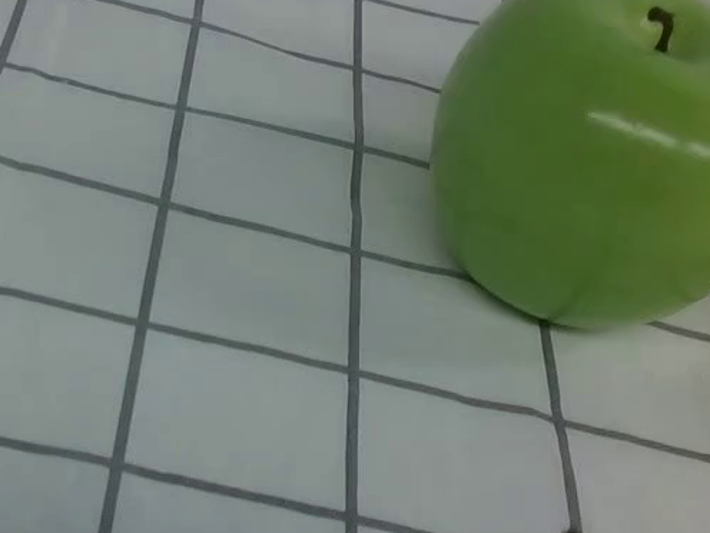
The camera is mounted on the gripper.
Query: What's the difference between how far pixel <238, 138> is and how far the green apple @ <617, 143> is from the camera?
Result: 5.8 centimetres
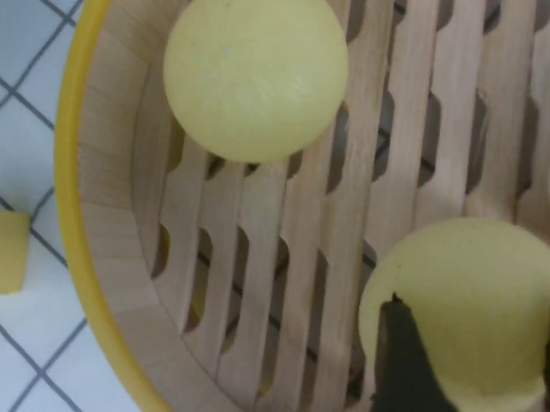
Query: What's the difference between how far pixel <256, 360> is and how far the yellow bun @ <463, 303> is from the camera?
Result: 6.0 centimetres
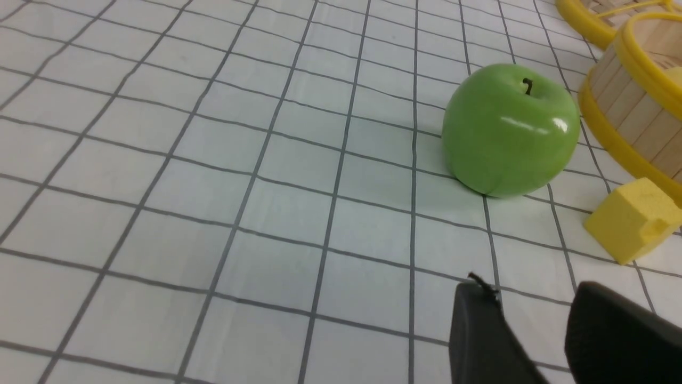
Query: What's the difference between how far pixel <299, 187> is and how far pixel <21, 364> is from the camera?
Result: 10.0 centimetres
